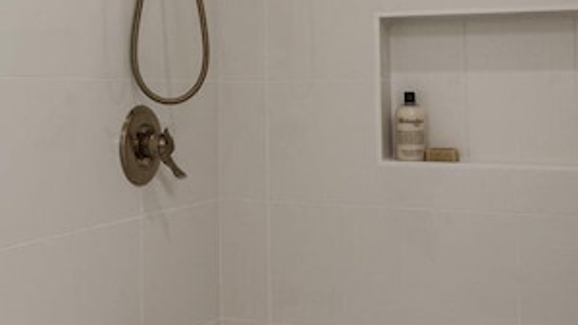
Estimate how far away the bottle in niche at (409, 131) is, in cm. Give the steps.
Edge pixels: (410, 90), (409, 162)
Real size ~ 17.6 cm
Size in the image = sqrt((410 - 409)**2 + (162 - 90)**2) = 72 px
Focal length ~ 950 px
Depth = focal length * real size / size in the image = 950 * 17.6 / 72 = 232.2 cm
